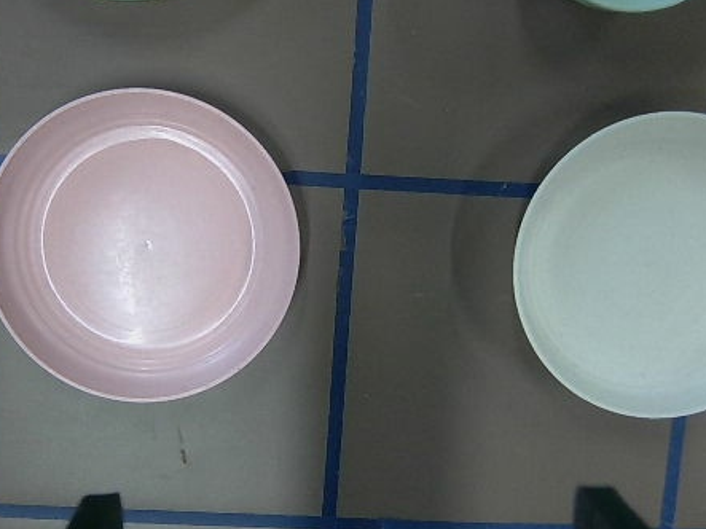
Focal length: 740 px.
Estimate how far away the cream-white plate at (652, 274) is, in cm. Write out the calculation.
Real span ≈ 20.0 cm
Edge pixels: (652, 113), (652, 416)
Span in the image = 416 − 113 = 303 px
Depth = focal length × real span ÷ span in the image = 740 × 20.0 ÷ 303 = 48.8 cm
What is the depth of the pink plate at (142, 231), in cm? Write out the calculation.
Real span ≈ 20.4 cm
Edge pixels: (141, 90), (141, 400)
Span in the image = 400 − 90 = 310 px
Depth = focal length × real span ÷ span in the image = 740 × 20.4 ÷ 310 = 48.7 cm
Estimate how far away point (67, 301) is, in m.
0.497
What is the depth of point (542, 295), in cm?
49.5
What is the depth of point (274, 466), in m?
0.517
